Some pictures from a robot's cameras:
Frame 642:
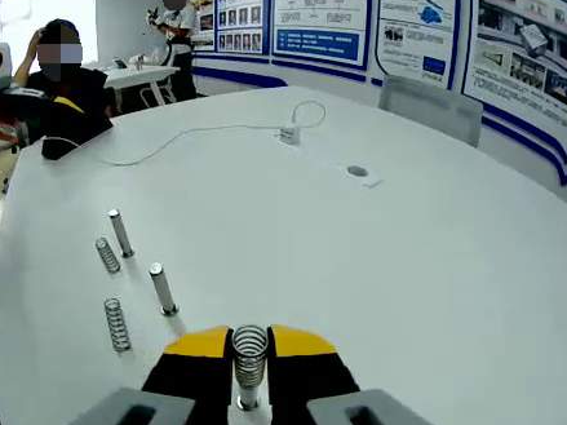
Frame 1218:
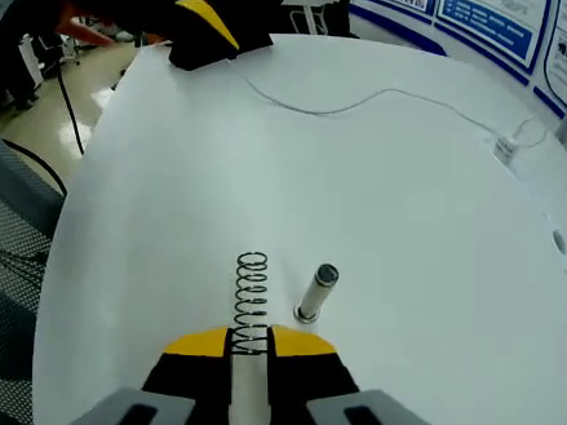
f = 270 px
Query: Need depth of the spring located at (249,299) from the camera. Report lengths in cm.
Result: 17.5 centimeters
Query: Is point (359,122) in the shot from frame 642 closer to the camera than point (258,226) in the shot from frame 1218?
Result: no
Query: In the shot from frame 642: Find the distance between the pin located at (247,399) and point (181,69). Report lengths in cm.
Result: 271.3 centimeters
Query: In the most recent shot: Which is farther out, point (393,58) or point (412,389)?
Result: point (393,58)
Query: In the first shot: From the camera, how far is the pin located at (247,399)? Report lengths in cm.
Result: 14.8 centimeters
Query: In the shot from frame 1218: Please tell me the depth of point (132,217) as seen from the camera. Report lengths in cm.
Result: 20.5 centimeters
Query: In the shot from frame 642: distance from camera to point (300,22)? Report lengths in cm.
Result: 223.6 centimeters
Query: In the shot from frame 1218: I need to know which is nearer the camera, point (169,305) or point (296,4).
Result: point (169,305)
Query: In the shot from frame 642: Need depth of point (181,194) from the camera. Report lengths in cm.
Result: 38.1 centimeters
